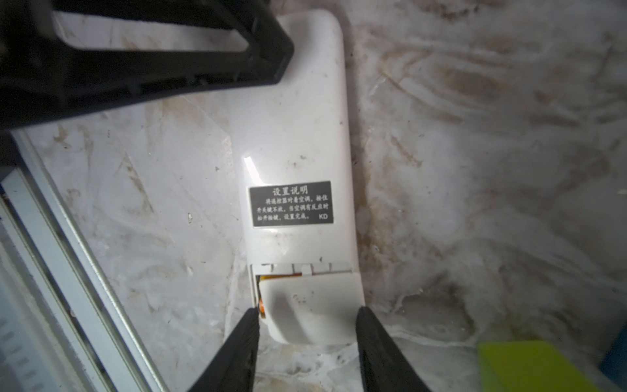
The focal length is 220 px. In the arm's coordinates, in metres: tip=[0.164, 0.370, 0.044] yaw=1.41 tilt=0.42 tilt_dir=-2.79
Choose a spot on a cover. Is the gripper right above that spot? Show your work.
Cover: pixel (315, 299)
Going straight down, the gripper lands at: (309, 309)
Error right in the picture ≈ 0.003 m
Error up in the picture ≈ 0.006 m
Picture right, in the arm's axes = (cos(yaw), sin(yaw)) = (cos(1.41), sin(1.41)) = (0.160, 0.987)
Picture up, in the arm's axes = (-sin(yaw), cos(yaw)) = (-0.987, 0.160)
Move = error right * picture right + error up * picture up = 0.003 * (0.160, 0.987) + 0.006 * (-0.987, 0.160) = (-0.005, 0.004) m
Target = tip + move = (0.164, 0.370) + (-0.005, 0.004) = (0.159, 0.374) m
Length of the move = sqrt((-0.005)^2 + 0.004^2) = 0.006 m
Lined up (within 0.02 m)? 0.006 < 0.02, so yes
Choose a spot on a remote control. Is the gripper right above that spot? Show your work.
Remote control: pixel (299, 135)
Going straight down, the gripper lands at: (309, 309)
Error right in the picture ≈ -0.004 m
Error up in the picture ≈ 0.073 m
Picture right, in the arm's axes = (cos(yaw), sin(yaw)) = (cos(1.41), sin(1.41)) = (0.160, 0.987)
Picture up, in the arm's axes = (-sin(yaw), cos(yaw)) = (-0.987, 0.160)
Move = error right * picture right + error up * picture up = -0.004 * (0.160, 0.987) + 0.073 * (-0.987, 0.160) = (-0.073, 0.008) m
Target = tip + move = (0.164, 0.370) + (-0.073, 0.008) = (0.091, 0.378) m
Length of the move = sqrt((-0.073)^2 + 0.008^2) = 0.073 m
Lined up (within 0.02 m)? 0.073 >= 0.02, so no
